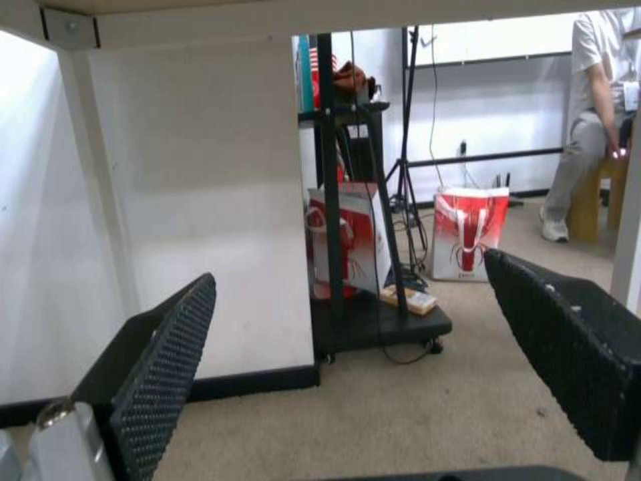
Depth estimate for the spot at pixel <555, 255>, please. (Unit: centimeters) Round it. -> approx. 169cm
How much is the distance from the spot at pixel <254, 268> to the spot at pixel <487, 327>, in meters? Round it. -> approx. 0.82m
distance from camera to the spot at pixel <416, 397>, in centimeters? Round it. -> approx. 85cm
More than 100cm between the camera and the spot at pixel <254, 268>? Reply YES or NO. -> NO
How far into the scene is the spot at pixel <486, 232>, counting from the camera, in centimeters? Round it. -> approx. 139cm
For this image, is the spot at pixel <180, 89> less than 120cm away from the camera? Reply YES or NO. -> YES
